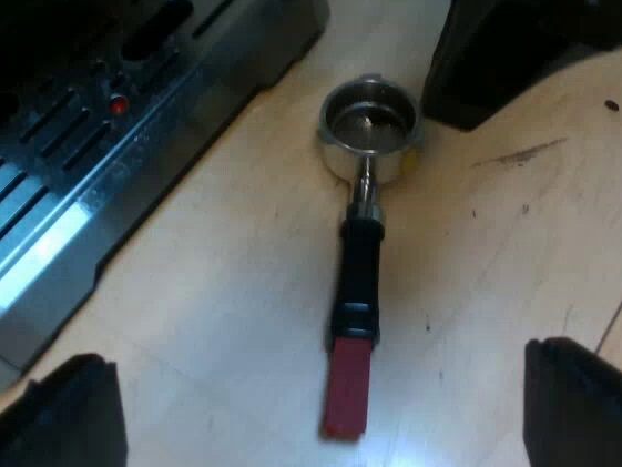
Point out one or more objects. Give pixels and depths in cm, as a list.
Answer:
- table [223,295]: 38.4 cm
- coffee machine [112,129]: 37.0 cm

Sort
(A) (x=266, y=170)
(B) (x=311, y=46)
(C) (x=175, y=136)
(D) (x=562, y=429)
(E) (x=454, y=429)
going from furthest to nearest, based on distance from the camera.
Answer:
(B) (x=311, y=46) → (A) (x=266, y=170) → (C) (x=175, y=136) → (E) (x=454, y=429) → (D) (x=562, y=429)

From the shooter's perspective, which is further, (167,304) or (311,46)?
(311,46)

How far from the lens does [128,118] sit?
1.224 ft

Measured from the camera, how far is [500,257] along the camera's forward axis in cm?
39.5

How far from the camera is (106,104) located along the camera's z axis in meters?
0.376

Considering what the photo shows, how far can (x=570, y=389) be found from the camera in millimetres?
102

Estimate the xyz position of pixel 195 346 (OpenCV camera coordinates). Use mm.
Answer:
(-64, 63, 371)

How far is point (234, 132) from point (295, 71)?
6.3 cm

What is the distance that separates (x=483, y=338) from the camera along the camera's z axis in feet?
1.221

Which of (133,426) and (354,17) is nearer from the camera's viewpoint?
(133,426)

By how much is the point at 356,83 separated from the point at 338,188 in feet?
0.209

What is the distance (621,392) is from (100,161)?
1.030 ft

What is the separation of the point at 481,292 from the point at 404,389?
7.4 cm

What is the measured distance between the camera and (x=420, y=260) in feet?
1.293

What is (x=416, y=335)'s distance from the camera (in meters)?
0.373

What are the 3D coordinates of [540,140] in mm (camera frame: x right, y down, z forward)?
(146, -59, 432)

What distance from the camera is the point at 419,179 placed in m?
0.419
